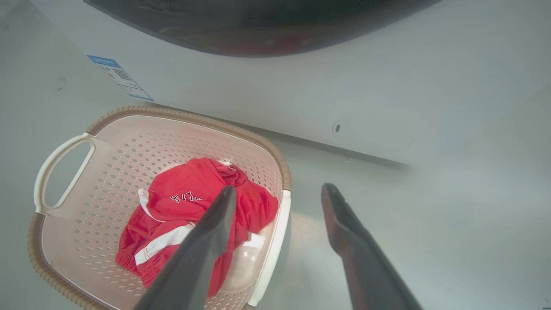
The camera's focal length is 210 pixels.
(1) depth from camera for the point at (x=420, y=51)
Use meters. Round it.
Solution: about 0.13m
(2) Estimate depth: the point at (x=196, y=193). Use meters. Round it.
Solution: about 0.27m
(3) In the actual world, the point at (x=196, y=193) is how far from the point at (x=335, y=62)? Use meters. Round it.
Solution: about 0.22m
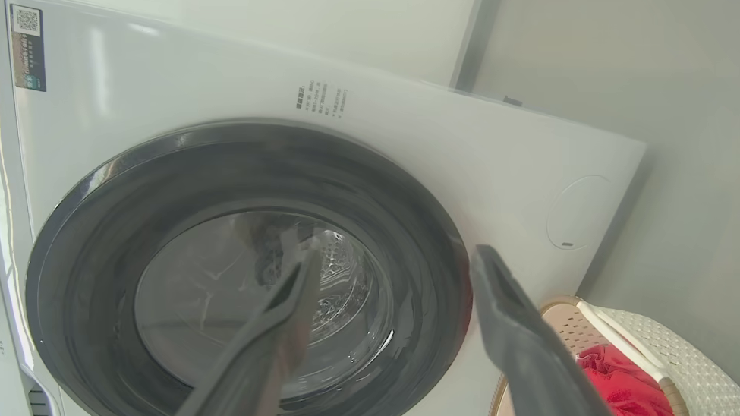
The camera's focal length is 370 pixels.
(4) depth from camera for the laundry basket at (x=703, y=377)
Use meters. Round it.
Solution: about 0.30m
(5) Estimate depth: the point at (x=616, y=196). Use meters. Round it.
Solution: about 0.45m
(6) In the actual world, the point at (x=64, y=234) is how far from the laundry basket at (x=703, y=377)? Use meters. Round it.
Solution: about 0.59m
